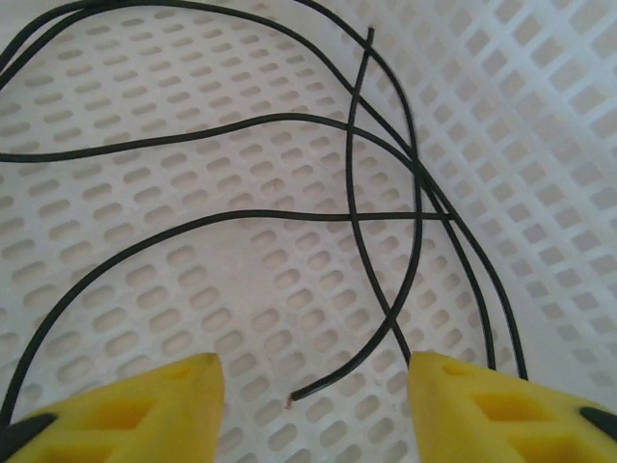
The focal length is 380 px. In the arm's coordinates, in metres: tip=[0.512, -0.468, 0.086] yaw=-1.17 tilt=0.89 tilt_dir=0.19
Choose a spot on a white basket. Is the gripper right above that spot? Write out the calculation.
White basket: at (508, 79)
Going straight down, the gripper lands at: (281, 380)
Offset right in the picture: about 0.072 m
Offset up in the picture: about 0.102 m
Picture right, in the arm's axes = (cos(yaw), sin(yaw)) = (cos(-1.17), sin(-1.17)) = (0.390, -0.921)
Picture up, in the arm's axes = (-sin(yaw), cos(yaw)) = (0.921, 0.390)
Move = offset right * picture right + offset up * picture up = 0.072 * (0.390, -0.921) + 0.102 * (0.921, 0.390) = (0.122, -0.027) m
New position = tip + move = (0.512, -0.468) + (0.122, -0.027) = (0.634, -0.495) m
Length of the move = sqrt(0.122^2 + (-0.027)^2) = 0.125 m
Lined up (within 0.02 m)? 0.125 >= 0.02, so no
